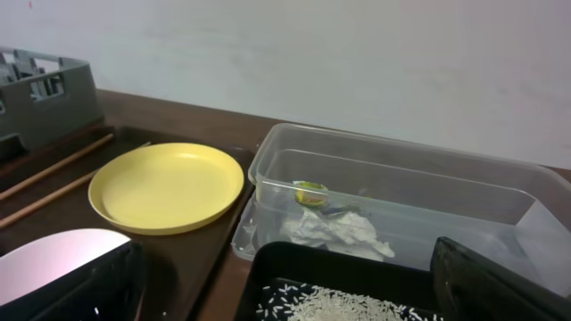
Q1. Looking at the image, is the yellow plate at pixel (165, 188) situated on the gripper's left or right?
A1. left

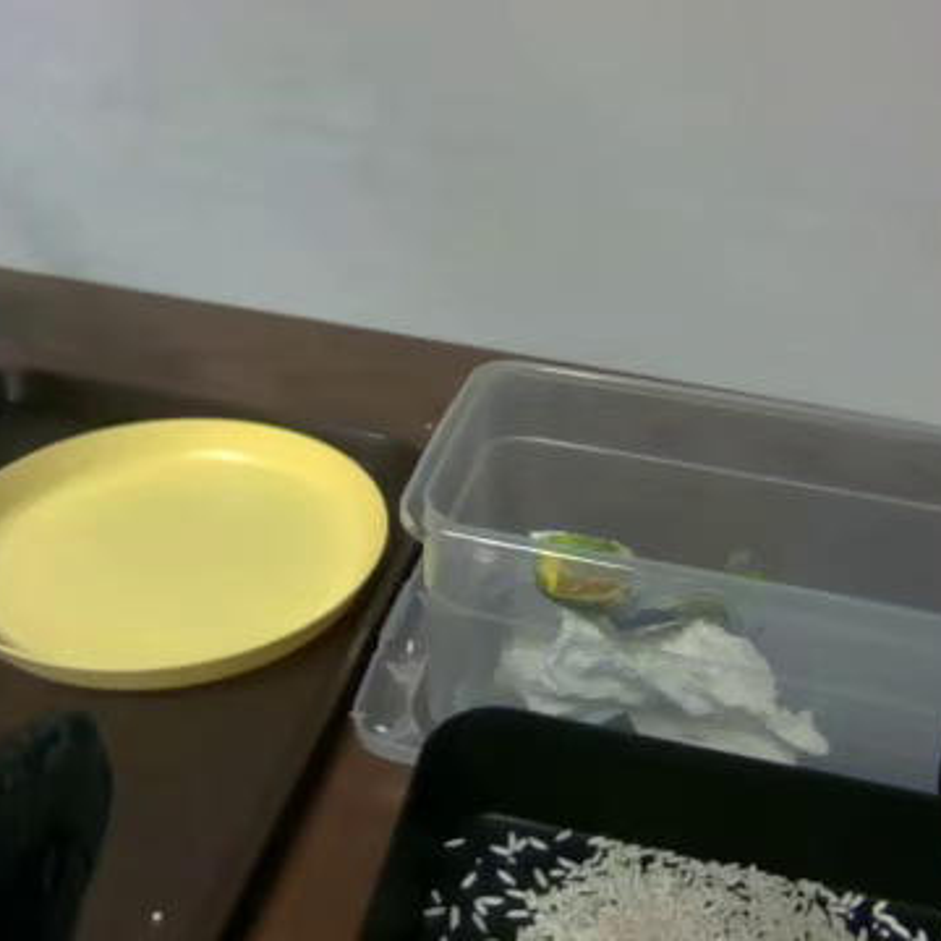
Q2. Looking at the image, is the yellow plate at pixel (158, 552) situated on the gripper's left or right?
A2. left

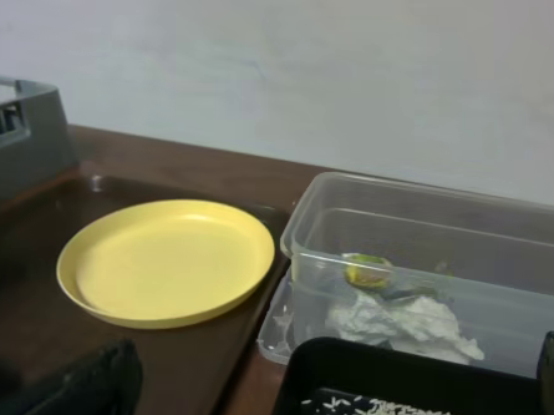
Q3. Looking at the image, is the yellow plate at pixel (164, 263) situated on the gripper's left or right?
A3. left

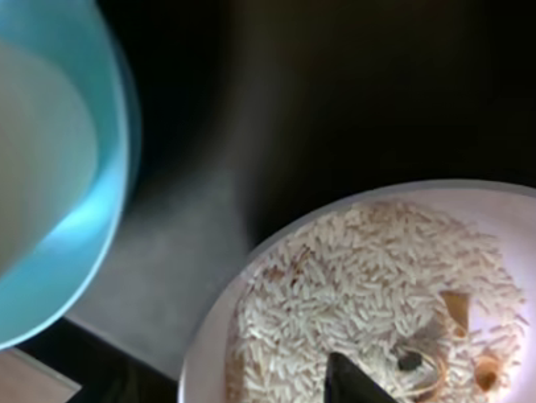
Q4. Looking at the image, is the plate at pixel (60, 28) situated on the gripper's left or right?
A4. left

